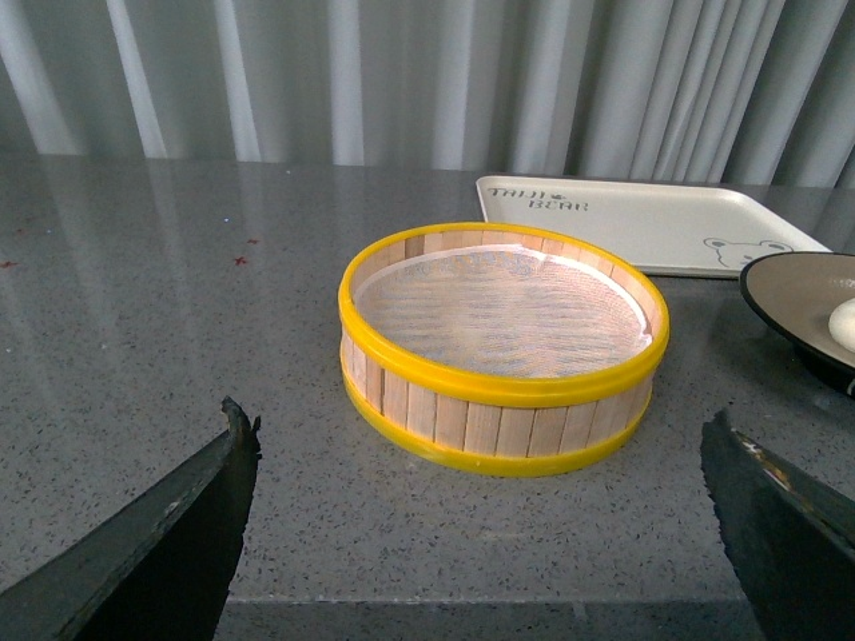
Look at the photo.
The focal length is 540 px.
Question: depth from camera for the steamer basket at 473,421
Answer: Approximately 28.2 centimeters

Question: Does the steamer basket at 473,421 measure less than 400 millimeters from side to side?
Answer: Yes

